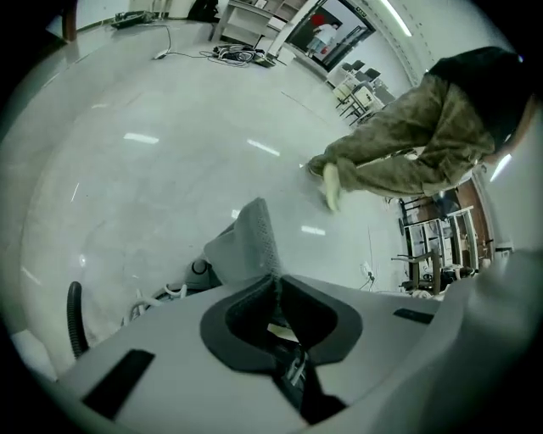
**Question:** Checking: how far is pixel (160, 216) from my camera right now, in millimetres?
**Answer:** 347 millimetres, roughly.

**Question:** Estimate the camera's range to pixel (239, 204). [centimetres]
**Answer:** Close to 50.6 centimetres.

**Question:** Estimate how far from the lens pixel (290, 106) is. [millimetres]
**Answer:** Pixel (290, 106) sits about 996 millimetres away.

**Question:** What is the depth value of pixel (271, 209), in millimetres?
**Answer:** About 572 millimetres from the camera.

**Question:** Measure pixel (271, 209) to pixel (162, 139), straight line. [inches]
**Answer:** I'd say 22.6 inches.

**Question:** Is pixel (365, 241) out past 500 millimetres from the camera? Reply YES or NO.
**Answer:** YES

